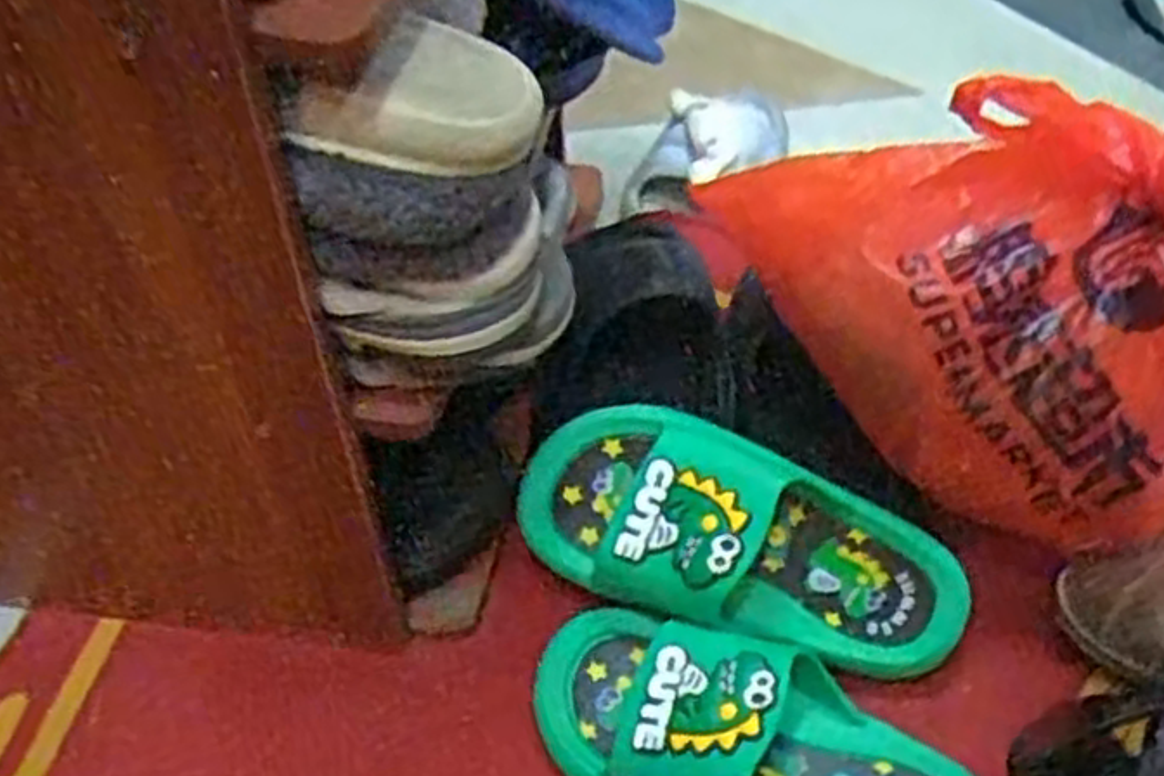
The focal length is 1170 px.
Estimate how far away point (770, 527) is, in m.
0.562
